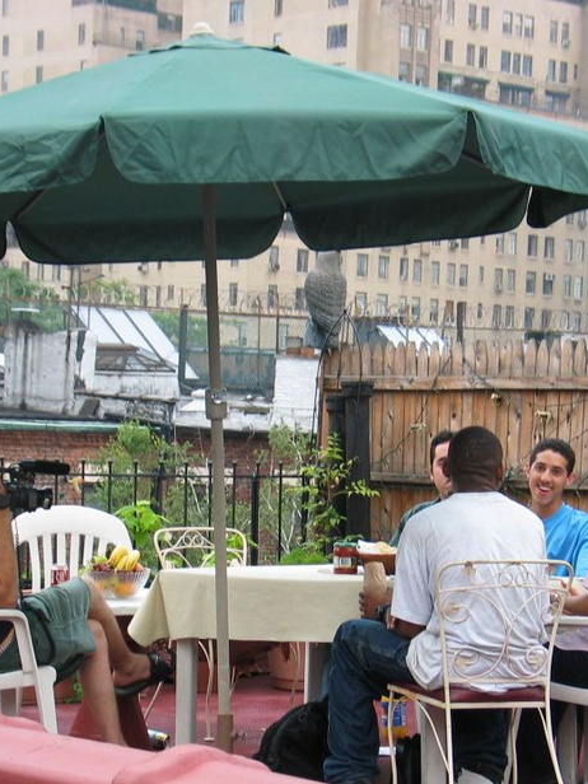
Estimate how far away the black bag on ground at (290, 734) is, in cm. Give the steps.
Endpoints: (320, 698), (320, 781)
Actual span: about 29.7 cm
Span in the image = 781 - 698 = 83 px
Focal length: about 1590 px
Distance = focal length * actual span / span in the image = 1590 * 29.7 / 83 = 569.0 cm
